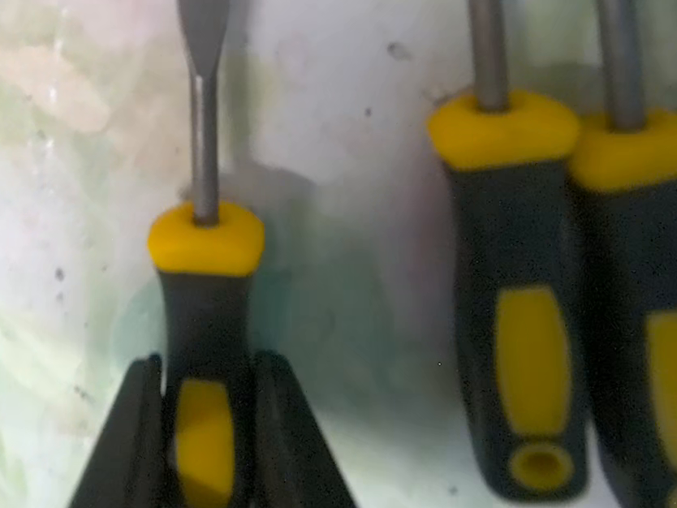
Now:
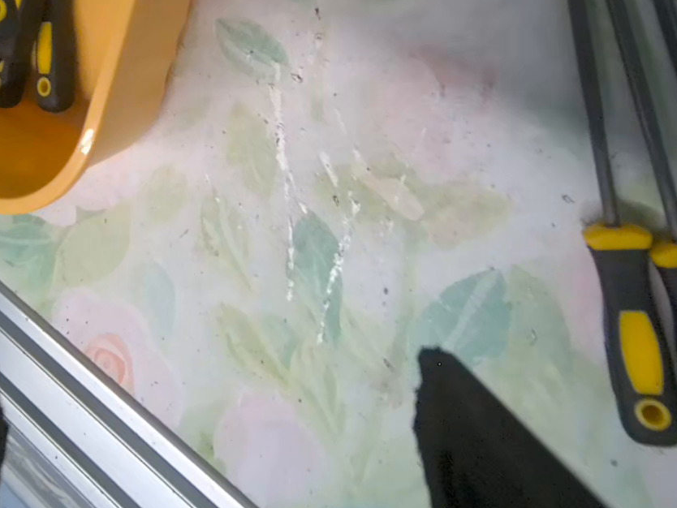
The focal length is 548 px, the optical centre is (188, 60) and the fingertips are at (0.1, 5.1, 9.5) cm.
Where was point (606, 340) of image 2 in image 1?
[461, 325]
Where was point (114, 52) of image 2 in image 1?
out of view
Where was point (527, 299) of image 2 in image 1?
[317, 260]
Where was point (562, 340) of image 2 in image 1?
[379, 322]
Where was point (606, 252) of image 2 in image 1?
[481, 173]
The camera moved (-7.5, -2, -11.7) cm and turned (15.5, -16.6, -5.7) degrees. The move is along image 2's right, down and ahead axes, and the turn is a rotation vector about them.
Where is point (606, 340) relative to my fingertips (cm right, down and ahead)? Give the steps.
Match in image 1: (461, 325)
Lens distortion: small
Without the rotation = (461, 325) rotated by (-15.5, 16.6, 5.7) degrees = (755, 704)
Shift in y = 704 - 340 = 364 px
Pixels from centre = 704 - 60 = 644 px
Depth = (focal length · move down - pixels from centre · move ahead) / shift = (548 · (-2) - 644 · (-11.7)) / 364 = (-1096 - (-7534.8)) / 364 = 6438.8 / 364 = 17.7 cm
Right of the camera ≈ 13.5 cm
Down from the camera ≈ 8.4 cm
Offset = (right, down, depth) - fingertips = (13.5, 8.4, 17.7) - (0.1, 5.1, 9.5) = (13.4, 3.3, 8.2) cm
Between the fingers? no
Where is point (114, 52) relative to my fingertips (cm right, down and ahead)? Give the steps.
Match in image 1: out of view, so can't triangulate
Depth ≈ 17.6 cm
Right of the camera = (x - centre x) · depth / focal length = (114 - 188) · 17.6 / 548 = -2.4 cm
Down from the camera = (y - centre y) · depth / focal length = (52 - 60) · 17.6 / 548 = -0.3 cm
Offset = (right, down, depth) - fingertips = (-2.4, -0.3, 17.6) - (0.1, 5.1, 9.5) = (-2.5, -5.4, 8.1) cm
Between the fingers? no
